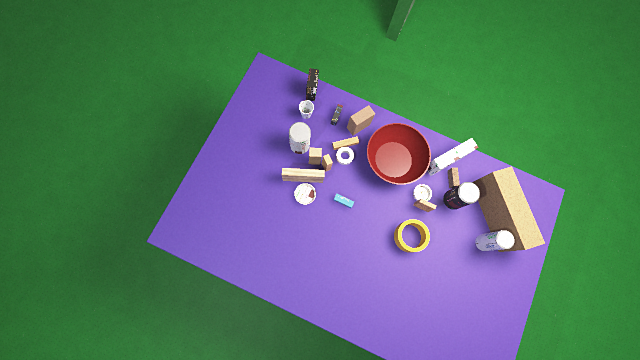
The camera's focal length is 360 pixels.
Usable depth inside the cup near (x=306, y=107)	5.6 cm
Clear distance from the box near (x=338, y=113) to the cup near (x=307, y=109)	6.9 cm
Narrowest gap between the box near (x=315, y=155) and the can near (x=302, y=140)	1.6 cm
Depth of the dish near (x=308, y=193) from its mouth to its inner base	1.1 cm
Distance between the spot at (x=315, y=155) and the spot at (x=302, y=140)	6.4 cm
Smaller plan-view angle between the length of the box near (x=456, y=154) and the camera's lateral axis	30°
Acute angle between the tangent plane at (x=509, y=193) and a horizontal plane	0°
